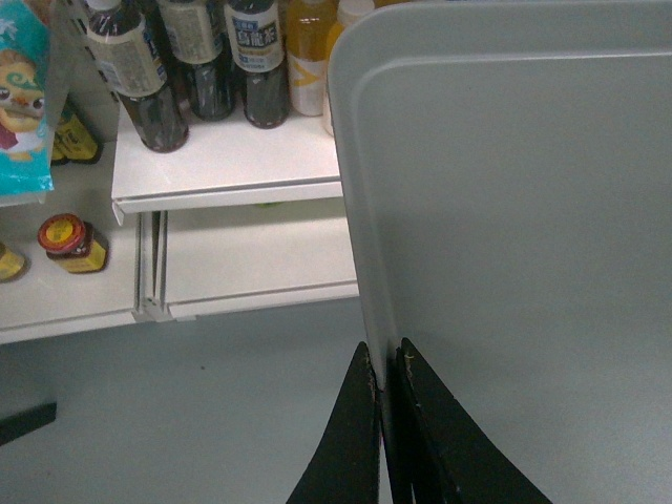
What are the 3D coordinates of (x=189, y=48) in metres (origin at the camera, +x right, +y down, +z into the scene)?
(-0.186, -0.257, 0.514)

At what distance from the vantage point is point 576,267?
115 millimetres

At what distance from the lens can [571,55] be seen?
0.153m

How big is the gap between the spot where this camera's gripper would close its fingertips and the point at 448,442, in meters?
0.035

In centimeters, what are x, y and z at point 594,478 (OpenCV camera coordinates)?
(5.6, 4.9, 9.2)

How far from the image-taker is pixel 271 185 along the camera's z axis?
0.586 m

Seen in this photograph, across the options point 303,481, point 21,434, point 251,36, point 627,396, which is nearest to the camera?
point 303,481

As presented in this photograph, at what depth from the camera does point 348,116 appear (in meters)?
0.132

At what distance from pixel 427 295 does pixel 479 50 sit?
3.72 inches

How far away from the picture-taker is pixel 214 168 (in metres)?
0.587

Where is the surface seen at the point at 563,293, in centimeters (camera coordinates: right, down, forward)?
(5.9, 0.9, 11.1)

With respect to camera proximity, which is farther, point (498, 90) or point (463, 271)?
point (498, 90)

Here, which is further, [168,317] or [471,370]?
[168,317]

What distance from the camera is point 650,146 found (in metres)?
0.137

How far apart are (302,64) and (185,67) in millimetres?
150

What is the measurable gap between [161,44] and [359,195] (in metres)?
0.543

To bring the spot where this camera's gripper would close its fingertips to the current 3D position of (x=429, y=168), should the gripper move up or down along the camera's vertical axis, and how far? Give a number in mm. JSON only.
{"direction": "up", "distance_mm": 50}

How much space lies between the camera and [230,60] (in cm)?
55.7

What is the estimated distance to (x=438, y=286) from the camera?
0.113 m

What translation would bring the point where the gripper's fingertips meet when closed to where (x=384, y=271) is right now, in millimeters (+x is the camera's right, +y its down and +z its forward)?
(3, -19, 15)

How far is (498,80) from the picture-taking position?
0.146 metres

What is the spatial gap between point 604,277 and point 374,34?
0.333 feet

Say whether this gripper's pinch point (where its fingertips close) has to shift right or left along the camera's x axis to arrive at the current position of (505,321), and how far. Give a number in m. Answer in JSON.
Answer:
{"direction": "right", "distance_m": 0.033}

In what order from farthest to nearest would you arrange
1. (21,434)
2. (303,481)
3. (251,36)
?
(21,434)
(251,36)
(303,481)

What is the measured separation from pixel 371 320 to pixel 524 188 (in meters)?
0.069

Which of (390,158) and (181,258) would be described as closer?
(390,158)

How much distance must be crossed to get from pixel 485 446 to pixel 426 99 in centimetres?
11.2
